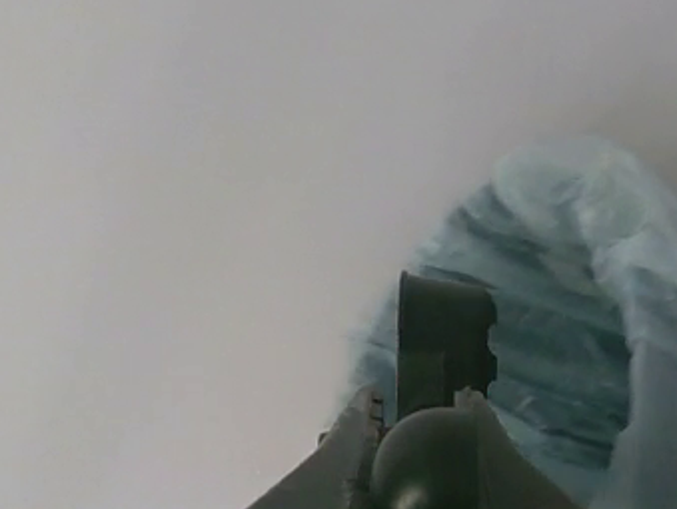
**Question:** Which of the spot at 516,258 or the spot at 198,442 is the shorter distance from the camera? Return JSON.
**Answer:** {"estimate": "spot at 516,258"}

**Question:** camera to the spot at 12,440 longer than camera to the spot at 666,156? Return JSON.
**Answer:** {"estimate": true}

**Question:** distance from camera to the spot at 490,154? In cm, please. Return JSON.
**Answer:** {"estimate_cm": 40.8}

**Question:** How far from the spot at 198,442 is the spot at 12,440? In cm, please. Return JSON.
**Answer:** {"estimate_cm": 12.8}

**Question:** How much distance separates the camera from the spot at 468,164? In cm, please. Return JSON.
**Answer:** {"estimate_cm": 41.2}

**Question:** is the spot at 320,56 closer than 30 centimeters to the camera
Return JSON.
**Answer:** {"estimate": false}

